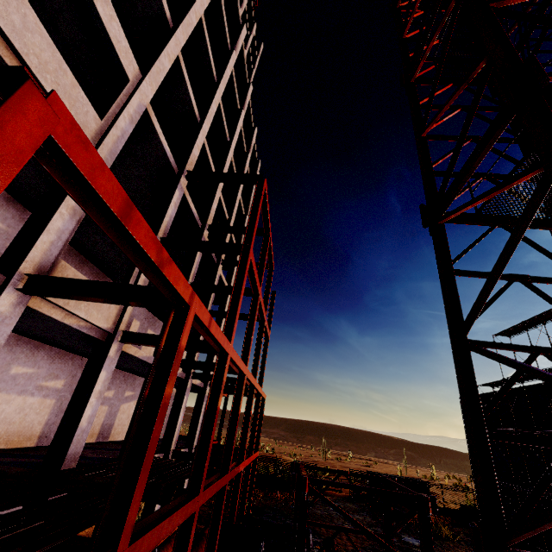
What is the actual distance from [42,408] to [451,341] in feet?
49.3

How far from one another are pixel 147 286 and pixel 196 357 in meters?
12.4

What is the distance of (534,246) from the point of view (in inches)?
198

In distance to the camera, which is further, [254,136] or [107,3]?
[254,136]

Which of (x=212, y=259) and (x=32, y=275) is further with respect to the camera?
(x=212, y=259)

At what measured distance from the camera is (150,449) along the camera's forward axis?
443cm

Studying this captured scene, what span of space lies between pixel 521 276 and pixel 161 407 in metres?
6.51

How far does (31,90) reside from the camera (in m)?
2.09

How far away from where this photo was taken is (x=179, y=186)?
12805 millimetres

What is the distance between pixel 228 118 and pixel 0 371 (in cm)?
2184

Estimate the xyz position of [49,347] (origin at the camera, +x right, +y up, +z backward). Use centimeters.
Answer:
(-945, -297, -1152)

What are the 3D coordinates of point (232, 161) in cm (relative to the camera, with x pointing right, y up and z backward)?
(-343, 901, -2177)

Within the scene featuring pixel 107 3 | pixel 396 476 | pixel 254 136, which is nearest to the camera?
pixel 107 3

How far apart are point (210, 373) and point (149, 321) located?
18.8 feet

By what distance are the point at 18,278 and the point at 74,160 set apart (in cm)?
515

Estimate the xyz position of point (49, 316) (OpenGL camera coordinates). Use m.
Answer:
(-5.83, -1.03, -7.11)

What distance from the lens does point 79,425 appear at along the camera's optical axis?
8062 mm

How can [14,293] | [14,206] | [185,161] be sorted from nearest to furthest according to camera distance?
[14,293], [14,206], [185,161]

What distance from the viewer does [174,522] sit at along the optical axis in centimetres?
573

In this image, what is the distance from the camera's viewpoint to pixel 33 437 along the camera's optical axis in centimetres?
1116

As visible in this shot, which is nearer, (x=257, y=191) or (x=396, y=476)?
(x=257, y=191)

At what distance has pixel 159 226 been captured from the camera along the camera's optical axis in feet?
37.8

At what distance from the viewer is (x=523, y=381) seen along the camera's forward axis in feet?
79.3
